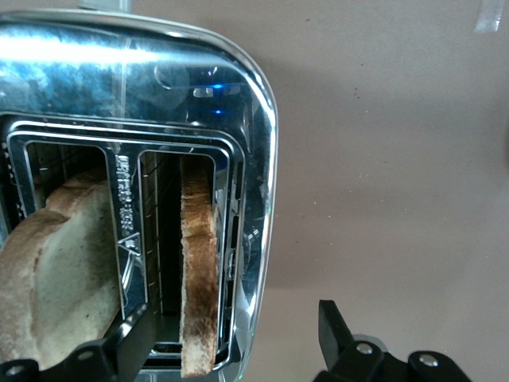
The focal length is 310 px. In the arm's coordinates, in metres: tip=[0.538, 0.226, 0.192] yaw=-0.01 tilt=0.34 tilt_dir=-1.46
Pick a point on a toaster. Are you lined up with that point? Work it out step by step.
Toaster: pixel (122, 93)
Where the gripper would land: (238, 288)
Offset right in the picture ≈ -0.044 m
Offset up in the picture ≈ 0.111 m
Picture right, in the arm's axes = (cos(yaw), sin(yaw)) = (cos(-0.01), sin(-0.01)) = (1.000, -0.010)
Picture up, in the arm's axes = (-sin(yaw), cos(yaw)) = (0.010, 1.000)
Move = offset right × picture right + offset up × picture up = -0.044 × (1.000, -0.010) + 0.111 × (0.010, 1.000) = (-0.043, 0.111) m
Goal = tip + move = (0.538, 0.226) + (-0.043, 0.111) = (0.495, 0.337) m
Length of the move = √((-0.043)² + 0.111²) = 0.119 m
Lined up (within 0.02 m)? 0.119 ≥ 0.02, so no
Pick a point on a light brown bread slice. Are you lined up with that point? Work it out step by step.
Light brown bread slice: pixel (199, 313)
Where the gripper would land: (238, 288)
Offset right in the picture ≈ -0.017 m
Offset up in the picture ≈ 0.017 m (measured parallel to the ground, though from here the point appears below the landing spot)
Picture right, in the arm's axes = (cos(yaw), sin(yaw)) = (cos(-0.01), sin(-0.01)) = (1.000, -0.010)
Picture up, in the arm's axes = (-sin(yaw), cos(yaw)) = (0.010, 1.000)
Move = offset right × picture right + offset up × picture up = -0.017 × (1.000, -0.010) + 0.017 × (0.010, 1.000) = (-0.017, 0.017) m
Goal = tip + move = (0.538, 0.226) + (-0.017, 0.017) = (0.521, 0.243) m
Length of the move = √((-0.017)² + 0.017²) = 0.024 m
Lined up (within 0.02 m)? 0.024 ≥ 0.02, so no
